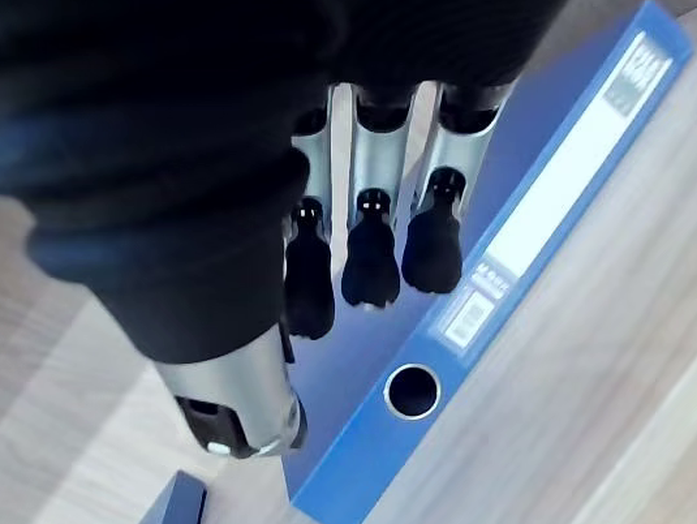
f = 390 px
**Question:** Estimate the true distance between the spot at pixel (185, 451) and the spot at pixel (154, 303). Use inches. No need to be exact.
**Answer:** Around 18 in, point to point.

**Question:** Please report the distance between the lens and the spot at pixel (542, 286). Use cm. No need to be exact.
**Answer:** 22 cm, roughly.

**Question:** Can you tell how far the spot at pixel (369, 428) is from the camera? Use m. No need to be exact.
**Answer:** Somewhere near 0.22 m.

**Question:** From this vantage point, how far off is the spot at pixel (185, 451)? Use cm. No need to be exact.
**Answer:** It's 42 cm away.

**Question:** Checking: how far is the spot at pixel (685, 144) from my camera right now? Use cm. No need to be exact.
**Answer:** Roughly 20 cm from the viewpoint.

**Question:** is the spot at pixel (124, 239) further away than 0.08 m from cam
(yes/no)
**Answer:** No.

